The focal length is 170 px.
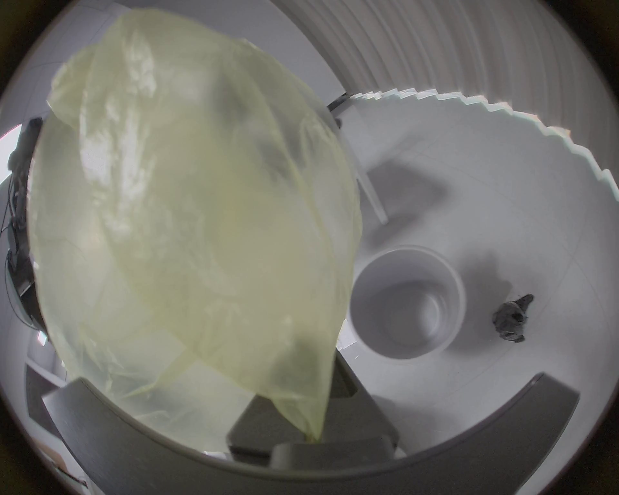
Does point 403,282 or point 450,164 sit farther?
point 450,164

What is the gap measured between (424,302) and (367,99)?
2.128 metres

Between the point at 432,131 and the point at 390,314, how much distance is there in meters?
0.998

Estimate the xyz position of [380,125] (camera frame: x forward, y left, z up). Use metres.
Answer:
(1.008, -0.524, 0.895)

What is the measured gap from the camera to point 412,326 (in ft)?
1.354

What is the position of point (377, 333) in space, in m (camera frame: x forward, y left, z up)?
(0.393, -0.178, -0.225)

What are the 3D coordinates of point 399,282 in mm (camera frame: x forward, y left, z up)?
(436, -257, -100)

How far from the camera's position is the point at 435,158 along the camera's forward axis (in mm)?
616

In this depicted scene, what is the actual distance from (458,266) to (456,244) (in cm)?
7.5

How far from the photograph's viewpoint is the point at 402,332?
16.43 inches

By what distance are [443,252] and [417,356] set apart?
391 millimetres

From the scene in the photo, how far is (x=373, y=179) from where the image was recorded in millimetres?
807

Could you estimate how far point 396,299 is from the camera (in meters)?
0.471

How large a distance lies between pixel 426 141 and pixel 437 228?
56.0 cm

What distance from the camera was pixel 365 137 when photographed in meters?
1.052

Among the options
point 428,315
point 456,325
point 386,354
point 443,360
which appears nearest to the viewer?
point 456,325

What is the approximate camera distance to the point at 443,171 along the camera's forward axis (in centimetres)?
56.5

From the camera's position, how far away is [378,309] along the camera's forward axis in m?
0.455

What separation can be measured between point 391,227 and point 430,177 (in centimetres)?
30.3

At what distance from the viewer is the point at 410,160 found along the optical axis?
70.2 cm

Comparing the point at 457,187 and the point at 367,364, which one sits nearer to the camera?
the point at 367,364

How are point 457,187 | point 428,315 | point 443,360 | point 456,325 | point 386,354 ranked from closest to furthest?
point 456,325 → point 386,354 → point 443,360 → point 428,315 → point 457,187

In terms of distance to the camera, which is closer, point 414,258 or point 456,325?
point 456,325
